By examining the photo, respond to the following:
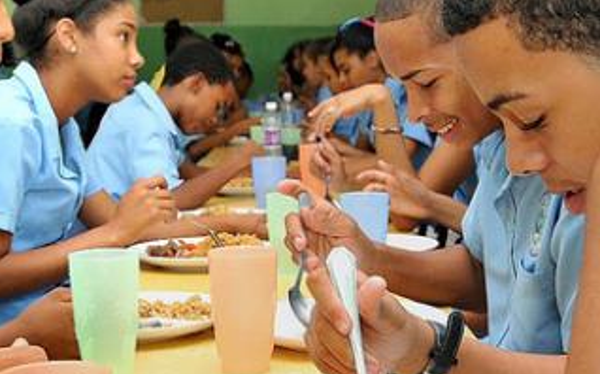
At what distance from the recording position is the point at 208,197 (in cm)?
359

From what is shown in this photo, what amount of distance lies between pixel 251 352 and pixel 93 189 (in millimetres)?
1713

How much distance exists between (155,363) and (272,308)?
210mm

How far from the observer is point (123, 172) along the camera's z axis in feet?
11.8

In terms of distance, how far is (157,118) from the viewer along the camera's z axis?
147 inches

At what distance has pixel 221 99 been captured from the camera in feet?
15.4

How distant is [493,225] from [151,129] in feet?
6.06

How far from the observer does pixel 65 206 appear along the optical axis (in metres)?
2.57

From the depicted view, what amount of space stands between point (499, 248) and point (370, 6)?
8351 millimetres

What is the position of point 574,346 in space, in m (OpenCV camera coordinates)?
(0.22, 0.13, 0.90)

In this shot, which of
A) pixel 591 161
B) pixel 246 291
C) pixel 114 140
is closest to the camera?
pixel 591 161

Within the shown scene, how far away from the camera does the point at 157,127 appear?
12.0 feet

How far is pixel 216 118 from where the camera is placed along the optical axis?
4.92 m

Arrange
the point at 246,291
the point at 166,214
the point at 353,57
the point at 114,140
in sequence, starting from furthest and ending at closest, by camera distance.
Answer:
the point at 353,57 > the point at 114,140 > the point at 166,214 > the point at 246,291

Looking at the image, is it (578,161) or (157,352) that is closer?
(578,161)

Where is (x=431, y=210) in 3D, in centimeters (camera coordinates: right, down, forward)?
(33, 6, 284)

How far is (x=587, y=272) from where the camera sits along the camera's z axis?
92cm

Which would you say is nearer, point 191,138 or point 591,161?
point 591,161

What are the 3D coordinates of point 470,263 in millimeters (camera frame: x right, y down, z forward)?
(329, 147, 2179)

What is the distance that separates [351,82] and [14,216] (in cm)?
353

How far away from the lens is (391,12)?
2061mm

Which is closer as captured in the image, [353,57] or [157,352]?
[157,352]

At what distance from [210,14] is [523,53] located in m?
9.35
